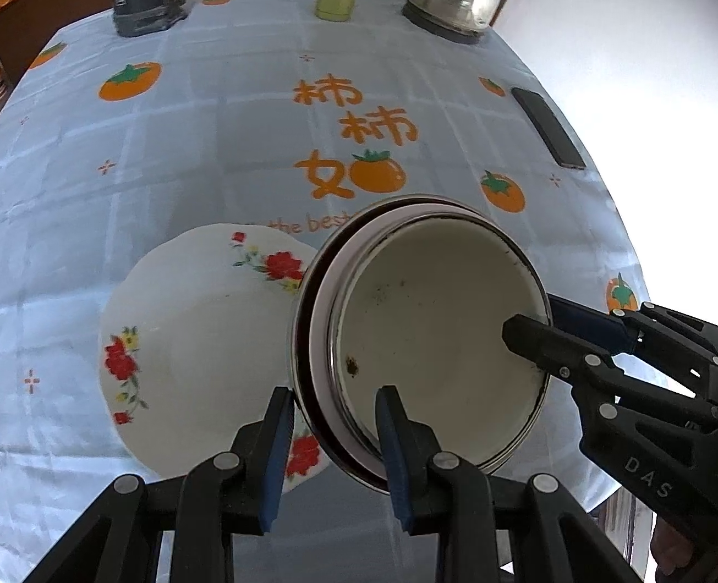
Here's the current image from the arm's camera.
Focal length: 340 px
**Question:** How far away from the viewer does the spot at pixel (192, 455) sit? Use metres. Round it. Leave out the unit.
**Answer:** 0.18

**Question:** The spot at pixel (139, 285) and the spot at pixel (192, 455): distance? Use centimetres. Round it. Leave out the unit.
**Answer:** 12

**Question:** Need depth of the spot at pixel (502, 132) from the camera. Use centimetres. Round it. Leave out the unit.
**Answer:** 39

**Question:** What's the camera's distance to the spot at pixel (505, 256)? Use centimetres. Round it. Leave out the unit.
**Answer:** 14

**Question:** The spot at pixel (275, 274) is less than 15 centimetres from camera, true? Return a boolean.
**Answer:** false

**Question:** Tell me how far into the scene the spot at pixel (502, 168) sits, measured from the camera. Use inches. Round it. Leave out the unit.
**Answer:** 14

